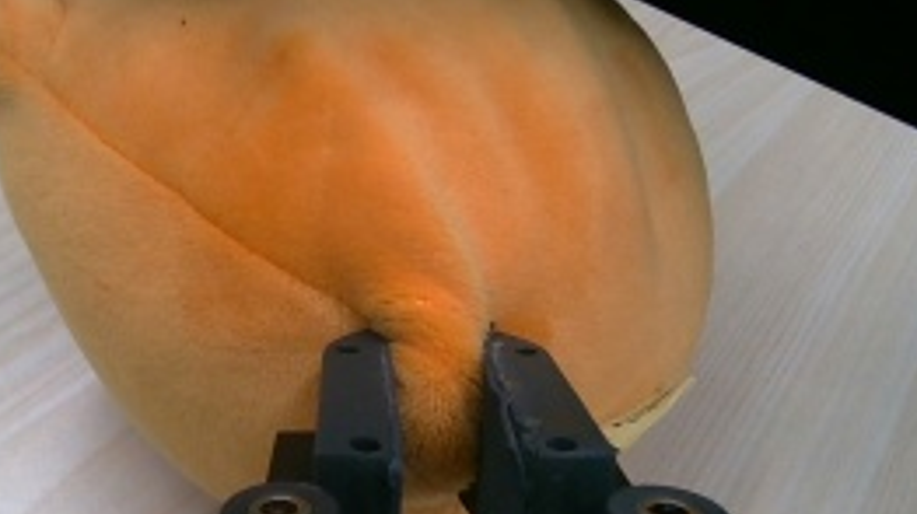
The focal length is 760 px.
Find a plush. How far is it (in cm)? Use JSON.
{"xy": [341, 134], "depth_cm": 9.0}
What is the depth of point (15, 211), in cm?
11.0
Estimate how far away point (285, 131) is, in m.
0.091
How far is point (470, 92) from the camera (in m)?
0.095
